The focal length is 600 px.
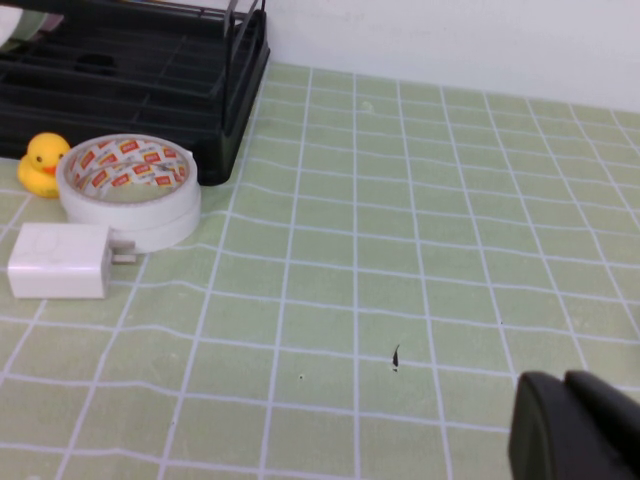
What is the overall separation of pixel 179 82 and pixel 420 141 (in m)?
0.23

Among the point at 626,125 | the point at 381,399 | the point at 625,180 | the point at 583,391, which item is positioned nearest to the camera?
the point at 583,391

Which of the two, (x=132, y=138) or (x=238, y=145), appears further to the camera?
(x=238, y=145)

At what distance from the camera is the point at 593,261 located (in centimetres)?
47.9

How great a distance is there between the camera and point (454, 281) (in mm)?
440

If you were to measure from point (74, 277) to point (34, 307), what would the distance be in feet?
0.10

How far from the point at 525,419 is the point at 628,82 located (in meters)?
0.68

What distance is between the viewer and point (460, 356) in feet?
1.28

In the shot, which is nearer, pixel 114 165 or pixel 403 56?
pixel 114 165

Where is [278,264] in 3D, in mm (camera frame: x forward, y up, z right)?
(426, -8, -28)

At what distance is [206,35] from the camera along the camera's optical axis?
0.42 meters

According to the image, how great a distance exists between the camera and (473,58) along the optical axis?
2.192 feet

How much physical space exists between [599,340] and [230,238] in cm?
26.6

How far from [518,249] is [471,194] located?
0.07 meters

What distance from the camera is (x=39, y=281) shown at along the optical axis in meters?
0.36

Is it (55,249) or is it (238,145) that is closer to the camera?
(55,249)

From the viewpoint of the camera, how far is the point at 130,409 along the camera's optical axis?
0.33 metres

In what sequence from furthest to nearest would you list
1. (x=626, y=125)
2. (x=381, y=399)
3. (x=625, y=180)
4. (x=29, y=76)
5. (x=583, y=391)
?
(x=626, y=125)
(x=625, y=180)
(x=29, y=76)
(x=381, y=399)
(x=583, y=391)

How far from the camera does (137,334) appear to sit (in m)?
0.36

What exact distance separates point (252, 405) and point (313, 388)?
0.04 m

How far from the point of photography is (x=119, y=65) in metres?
0.58

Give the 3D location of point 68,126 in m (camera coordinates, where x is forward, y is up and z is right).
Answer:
(0.461, 0.096, -0.188)

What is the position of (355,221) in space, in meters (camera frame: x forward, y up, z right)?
(0.474, 0.025, 0.029)
